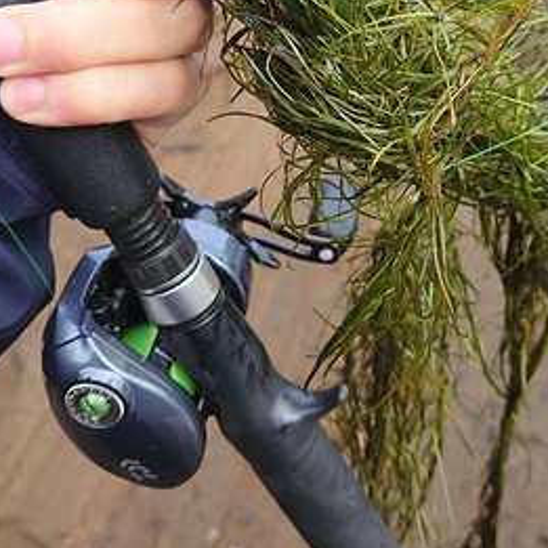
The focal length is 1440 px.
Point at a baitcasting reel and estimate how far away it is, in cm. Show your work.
Position in the image: (137, 355)
Endpoints: (72, 439), (324, 181)
Apparent span = sqrt((324 - 72)^2 + (439 - 181)^2) = 361 px
Real span: about 10.5 cm
Distance = focal length * real span / apparent span = 1440 * 10.5 / 361 = 41.9 cm
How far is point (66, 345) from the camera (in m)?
0.416
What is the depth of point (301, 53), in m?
0.376
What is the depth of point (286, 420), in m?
0.436
